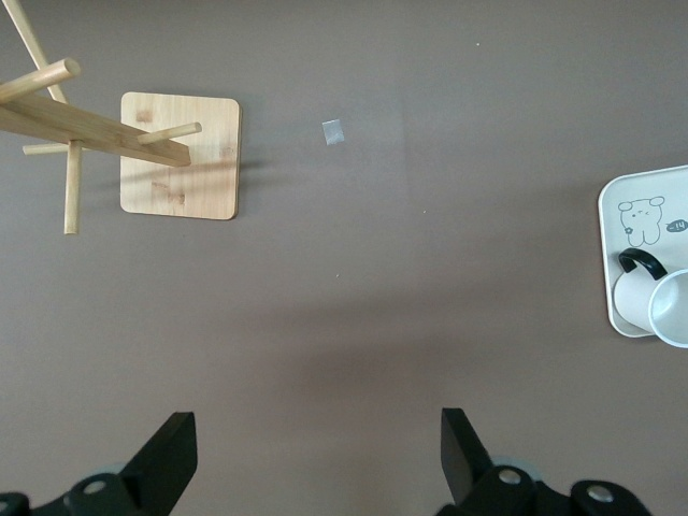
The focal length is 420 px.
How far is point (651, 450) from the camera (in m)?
0.586
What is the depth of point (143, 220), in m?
0.577
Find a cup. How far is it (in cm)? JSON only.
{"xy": [650, 296], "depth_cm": 48.3}
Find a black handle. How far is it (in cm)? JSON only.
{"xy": [634, 255], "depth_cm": 50.6}
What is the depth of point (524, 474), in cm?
10.3
